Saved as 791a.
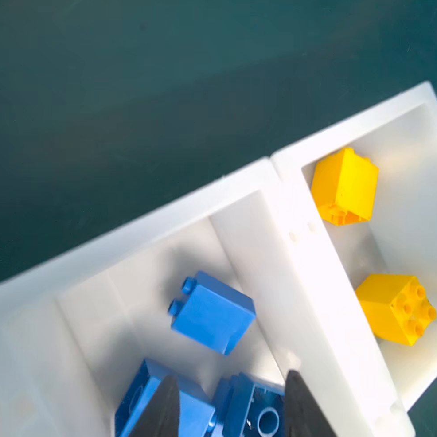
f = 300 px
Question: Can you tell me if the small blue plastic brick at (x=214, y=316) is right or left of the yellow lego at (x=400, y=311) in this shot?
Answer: Left

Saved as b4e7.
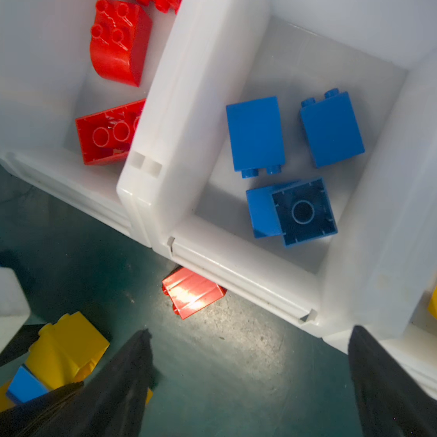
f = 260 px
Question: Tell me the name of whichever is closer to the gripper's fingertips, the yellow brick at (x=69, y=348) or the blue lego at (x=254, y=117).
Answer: The blue lego

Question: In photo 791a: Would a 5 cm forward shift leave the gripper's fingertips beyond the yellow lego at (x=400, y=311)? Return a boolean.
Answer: False

